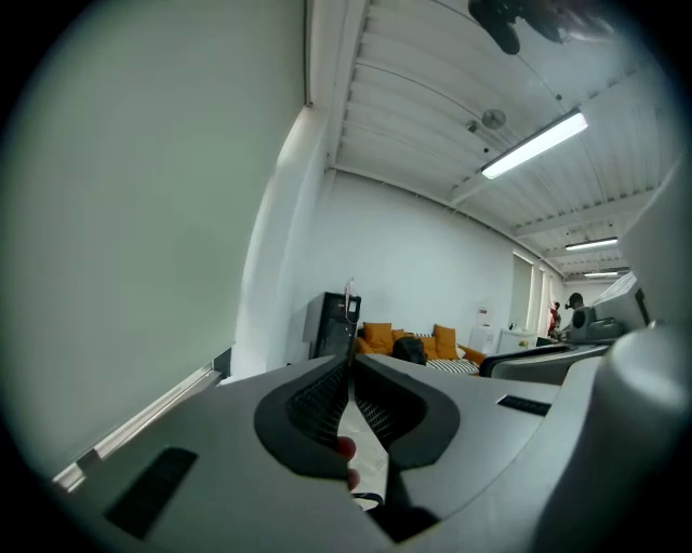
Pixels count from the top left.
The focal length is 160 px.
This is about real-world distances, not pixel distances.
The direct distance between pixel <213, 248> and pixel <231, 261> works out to 0.17 meters.
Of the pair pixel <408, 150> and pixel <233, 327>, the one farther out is pixel <408, 150>.
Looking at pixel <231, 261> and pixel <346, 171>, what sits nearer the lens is pixel <231, 261>.
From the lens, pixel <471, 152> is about 1.33 meters away.
